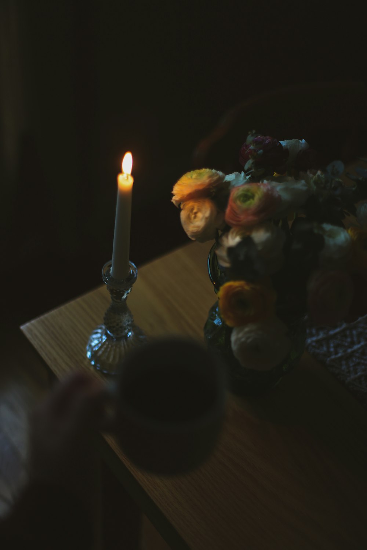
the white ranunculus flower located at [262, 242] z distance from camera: 83.1cm
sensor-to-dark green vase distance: 101.3cm
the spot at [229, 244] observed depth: 85.1cm
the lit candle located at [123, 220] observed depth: 94.2cm
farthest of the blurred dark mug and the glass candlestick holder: the glass candlestick holder
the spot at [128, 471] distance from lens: 99.7cm
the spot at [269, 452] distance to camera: 102.6cm
